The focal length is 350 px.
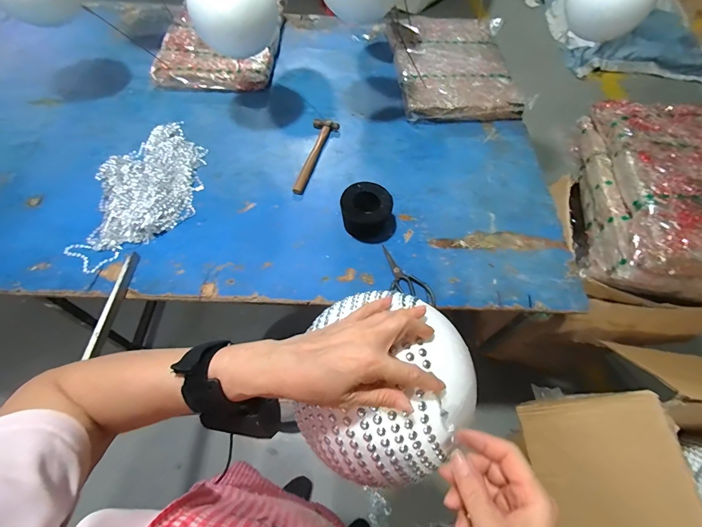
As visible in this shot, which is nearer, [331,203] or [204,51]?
[331,203]

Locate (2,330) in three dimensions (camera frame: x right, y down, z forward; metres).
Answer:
(-1.650, 0.316, 1.657)

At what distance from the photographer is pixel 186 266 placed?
30.99 inches

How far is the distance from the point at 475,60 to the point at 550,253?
74.6 centimetres

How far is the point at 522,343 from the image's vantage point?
1.201 m

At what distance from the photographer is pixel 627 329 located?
86.0 cm

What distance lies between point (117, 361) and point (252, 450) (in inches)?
44.17

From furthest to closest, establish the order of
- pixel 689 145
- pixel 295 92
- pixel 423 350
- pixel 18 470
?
pixel 295 92, pixel 689 145, pixel 423 350, pixel 18 470

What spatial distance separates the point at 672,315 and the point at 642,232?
26.8 cm

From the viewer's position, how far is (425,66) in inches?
44.93

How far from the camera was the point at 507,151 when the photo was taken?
1012 mm

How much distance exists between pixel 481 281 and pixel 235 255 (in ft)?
1.843

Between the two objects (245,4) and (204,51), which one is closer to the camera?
(245,4)

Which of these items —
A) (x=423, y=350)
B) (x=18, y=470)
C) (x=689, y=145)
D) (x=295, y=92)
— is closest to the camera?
(x=18, y=470)

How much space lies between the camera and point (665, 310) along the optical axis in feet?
2.746

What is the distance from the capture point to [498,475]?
276 millimetres

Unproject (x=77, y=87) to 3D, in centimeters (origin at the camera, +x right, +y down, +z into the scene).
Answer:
(-92.1, -59.1, 117.7)

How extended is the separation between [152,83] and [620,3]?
133.4 centimetres

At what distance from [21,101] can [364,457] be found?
4.857 feet

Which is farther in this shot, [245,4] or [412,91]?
[412,91]

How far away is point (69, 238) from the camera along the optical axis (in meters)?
0.835

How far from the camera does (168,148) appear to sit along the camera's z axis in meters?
0.955

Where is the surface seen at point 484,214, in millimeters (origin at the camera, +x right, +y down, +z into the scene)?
(341, -125, 892)
